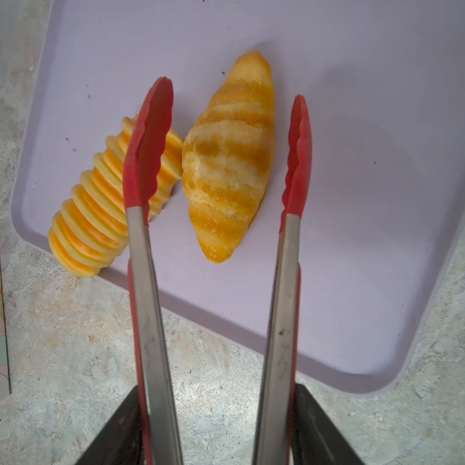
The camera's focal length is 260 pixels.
Looking from the camera, should the label 'the striped loaf at column 229, row 161 is on the left of the ribbed loaf at column 104, row 205' be rejected? Answer: yes
Suppose the striped loaf at column 229, row 161 gets carried past the ribbed loaf at column 104, row 205 to its far side. Would it go right or left across the image? Answer: left
